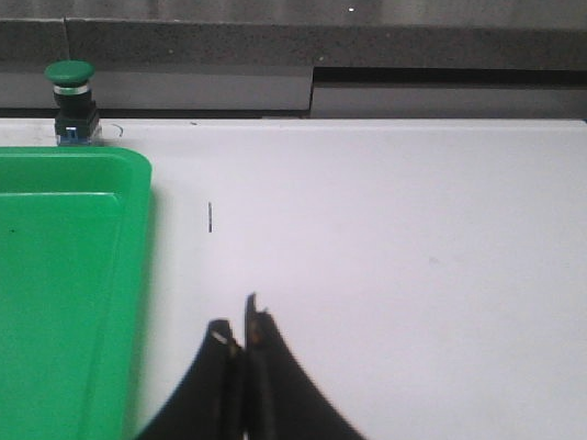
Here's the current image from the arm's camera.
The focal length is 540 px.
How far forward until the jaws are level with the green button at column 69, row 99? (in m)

0.34 metres.

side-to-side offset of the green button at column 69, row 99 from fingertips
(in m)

0.13 metres to the left.

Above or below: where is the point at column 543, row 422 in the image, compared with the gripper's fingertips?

Below.

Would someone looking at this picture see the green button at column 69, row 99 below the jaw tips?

No.

